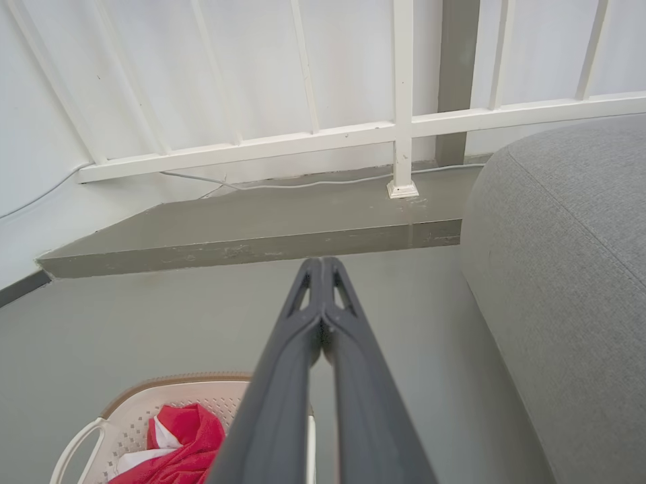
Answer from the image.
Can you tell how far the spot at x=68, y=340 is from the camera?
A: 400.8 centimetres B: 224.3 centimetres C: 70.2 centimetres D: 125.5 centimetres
C
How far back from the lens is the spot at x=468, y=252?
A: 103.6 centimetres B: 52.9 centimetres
B
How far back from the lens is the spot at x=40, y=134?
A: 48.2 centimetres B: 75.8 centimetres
B
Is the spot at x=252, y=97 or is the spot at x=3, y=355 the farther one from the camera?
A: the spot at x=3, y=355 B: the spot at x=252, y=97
B
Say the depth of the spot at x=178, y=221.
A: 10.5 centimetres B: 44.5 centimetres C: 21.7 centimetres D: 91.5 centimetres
D
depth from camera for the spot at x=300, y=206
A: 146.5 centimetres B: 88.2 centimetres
B
